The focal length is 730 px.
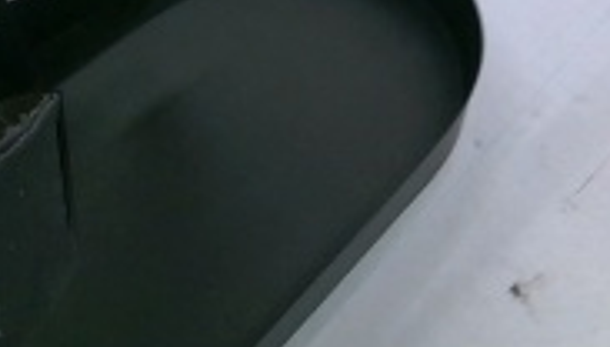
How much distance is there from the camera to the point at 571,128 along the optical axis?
0.278m

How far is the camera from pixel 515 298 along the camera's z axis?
0.794 feet

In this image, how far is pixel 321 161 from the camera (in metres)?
0.264

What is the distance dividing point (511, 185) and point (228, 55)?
0.394 ft

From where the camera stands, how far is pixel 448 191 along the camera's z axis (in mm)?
262

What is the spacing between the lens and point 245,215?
0.828ft

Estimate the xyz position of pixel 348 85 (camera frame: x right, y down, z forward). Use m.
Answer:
(0.017, -0.035, 0.284)

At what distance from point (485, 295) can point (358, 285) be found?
0.137ft

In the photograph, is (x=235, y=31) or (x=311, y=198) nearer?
(x=311, y=198)

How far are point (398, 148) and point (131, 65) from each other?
0.109 metres

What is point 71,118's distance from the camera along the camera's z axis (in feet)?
0.885

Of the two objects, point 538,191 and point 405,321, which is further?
point 538,191

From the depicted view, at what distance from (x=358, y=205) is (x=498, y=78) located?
84 mm

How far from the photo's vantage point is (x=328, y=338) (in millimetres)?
233

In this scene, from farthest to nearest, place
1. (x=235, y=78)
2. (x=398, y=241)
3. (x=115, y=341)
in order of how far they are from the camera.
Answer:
(x=235, y=78), (x=398, y=241), (x=115, y=341)

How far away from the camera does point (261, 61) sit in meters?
0.288

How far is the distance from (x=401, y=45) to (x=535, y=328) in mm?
122

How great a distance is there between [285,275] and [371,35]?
111 mm

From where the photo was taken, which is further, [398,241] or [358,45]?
[358,45]

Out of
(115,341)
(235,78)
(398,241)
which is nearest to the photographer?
(115,341)

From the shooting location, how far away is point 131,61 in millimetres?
285

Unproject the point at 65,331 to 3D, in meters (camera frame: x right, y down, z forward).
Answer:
(-0.074, 0.048, 0.230)

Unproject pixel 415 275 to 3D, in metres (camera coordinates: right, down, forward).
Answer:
(0.037, 0.033, 0.245)
